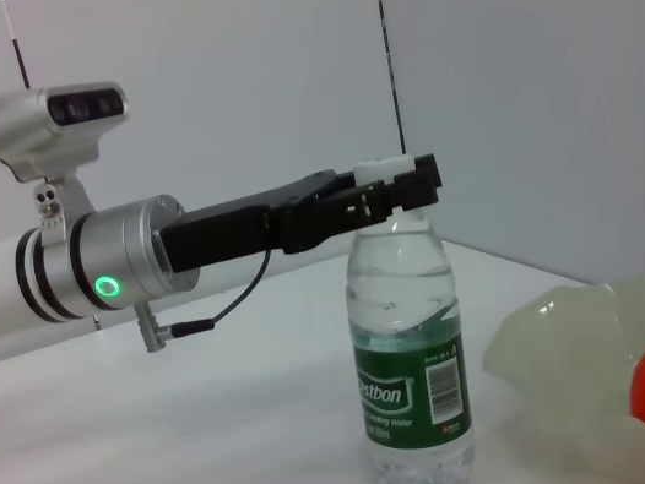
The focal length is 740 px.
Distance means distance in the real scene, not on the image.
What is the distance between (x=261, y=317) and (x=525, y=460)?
37.1 centimetres

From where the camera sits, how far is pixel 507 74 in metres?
0.71

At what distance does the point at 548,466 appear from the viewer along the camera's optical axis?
43.4 cm

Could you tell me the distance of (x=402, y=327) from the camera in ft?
1.25

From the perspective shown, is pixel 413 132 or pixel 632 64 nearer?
pixel 632 64

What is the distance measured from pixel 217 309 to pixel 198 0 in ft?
1.10

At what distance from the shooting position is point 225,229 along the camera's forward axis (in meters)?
0.39

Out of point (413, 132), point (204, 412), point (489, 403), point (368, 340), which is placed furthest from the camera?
point (413, 132)

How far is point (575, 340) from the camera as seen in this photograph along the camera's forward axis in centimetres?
51.0

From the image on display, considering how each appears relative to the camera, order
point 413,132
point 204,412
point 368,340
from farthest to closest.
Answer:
1. point 413,132
2. point 204,412
3. point 368,340

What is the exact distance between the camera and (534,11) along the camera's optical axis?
65.4 cm

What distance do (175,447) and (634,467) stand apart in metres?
0.31

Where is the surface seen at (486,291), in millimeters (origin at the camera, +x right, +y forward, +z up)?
(160, 723, -48)

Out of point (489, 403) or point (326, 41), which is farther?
point (326, 41)

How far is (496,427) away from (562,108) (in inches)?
12.29

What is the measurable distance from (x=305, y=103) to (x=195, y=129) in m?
0.14

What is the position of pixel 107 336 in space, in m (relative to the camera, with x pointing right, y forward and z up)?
(-0.227, 0.799, -0.100)

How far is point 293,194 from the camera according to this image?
1.284ft

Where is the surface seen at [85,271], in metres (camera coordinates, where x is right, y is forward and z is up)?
(-0.129, 0.410, -0.016)

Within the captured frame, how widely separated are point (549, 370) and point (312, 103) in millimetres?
496

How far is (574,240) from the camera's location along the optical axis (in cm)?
69.2

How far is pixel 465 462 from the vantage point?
1.333ft
